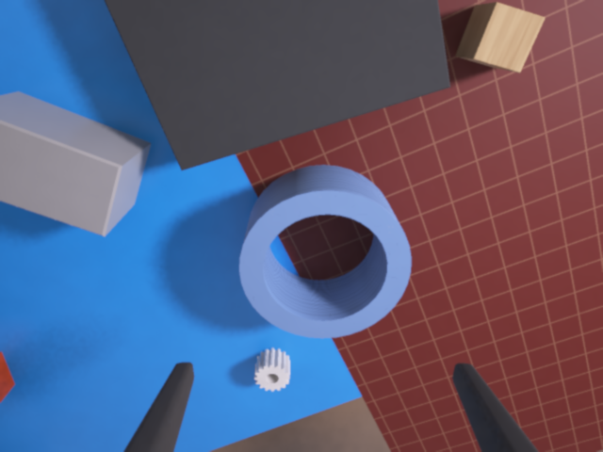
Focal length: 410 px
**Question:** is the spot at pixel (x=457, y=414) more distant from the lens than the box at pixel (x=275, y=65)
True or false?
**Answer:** True.

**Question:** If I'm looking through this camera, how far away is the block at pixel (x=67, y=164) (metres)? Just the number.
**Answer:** 0.217

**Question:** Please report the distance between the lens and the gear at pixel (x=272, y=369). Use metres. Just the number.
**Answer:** 0.323

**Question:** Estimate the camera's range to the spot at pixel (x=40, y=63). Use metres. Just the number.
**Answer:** 0.242

